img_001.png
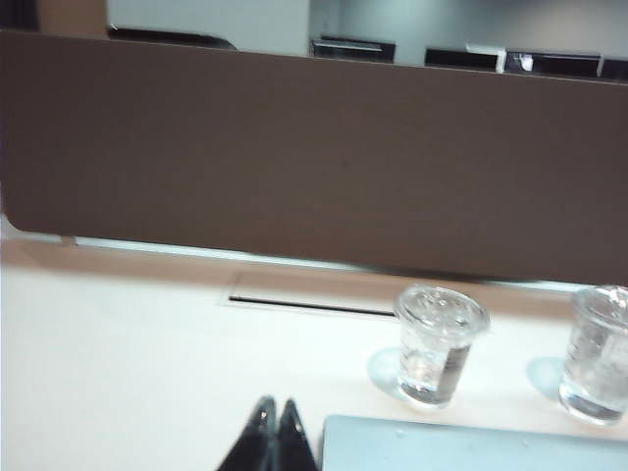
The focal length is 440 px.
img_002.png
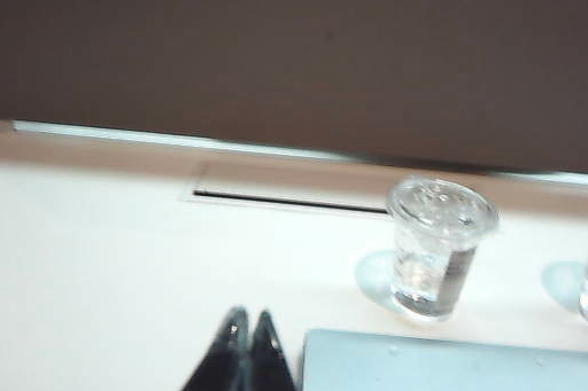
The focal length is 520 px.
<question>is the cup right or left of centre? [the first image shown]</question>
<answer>Right.</answer>
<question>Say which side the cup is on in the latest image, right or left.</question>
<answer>Right.</answer>
